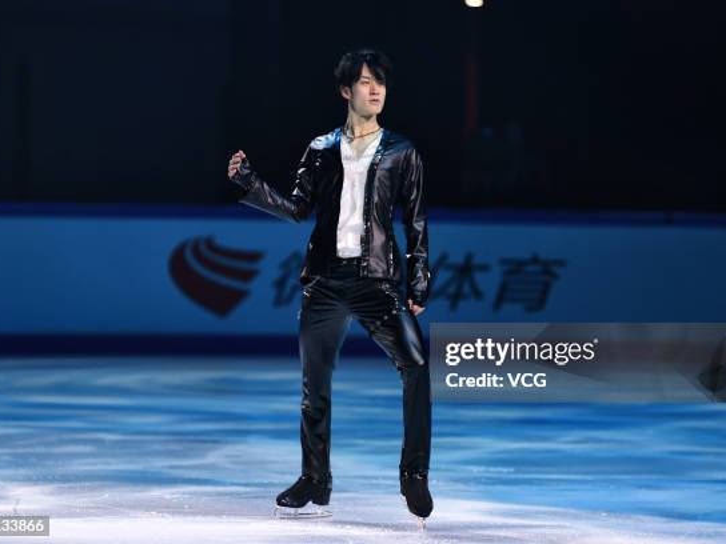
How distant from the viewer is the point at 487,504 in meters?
17.5

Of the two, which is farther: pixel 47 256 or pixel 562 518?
pixel 47 256

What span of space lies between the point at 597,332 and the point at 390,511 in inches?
397

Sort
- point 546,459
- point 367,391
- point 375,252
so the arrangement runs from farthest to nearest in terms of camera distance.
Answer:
point 367,391 → point 546,459 → point 375,252

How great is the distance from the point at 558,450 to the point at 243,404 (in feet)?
14.9

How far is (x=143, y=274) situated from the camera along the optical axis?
32.9 m

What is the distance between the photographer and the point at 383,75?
50.6ft

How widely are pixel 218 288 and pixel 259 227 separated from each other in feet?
2.18

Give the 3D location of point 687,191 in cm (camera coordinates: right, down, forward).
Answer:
(376, -93, 4473)

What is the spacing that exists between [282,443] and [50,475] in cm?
294

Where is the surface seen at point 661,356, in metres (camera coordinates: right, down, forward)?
(1.57, 0.44, 20.32)

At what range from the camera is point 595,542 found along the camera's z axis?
50.5 feet

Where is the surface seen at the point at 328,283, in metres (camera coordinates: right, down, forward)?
(-0.14, 0.05, 15.43)

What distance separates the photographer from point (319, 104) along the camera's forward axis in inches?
1706

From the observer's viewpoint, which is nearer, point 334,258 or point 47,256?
point 334,258

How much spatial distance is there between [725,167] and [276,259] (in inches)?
516

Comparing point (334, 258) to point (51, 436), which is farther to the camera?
point (51, 436)

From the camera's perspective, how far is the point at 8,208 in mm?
33307

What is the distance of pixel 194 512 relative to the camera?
16.7 meters

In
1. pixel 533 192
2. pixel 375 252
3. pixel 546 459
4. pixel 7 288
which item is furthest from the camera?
pixel 533 192

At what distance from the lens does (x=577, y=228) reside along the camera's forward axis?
33.0 metres

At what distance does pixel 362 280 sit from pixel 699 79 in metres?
30.0

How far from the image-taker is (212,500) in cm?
1756
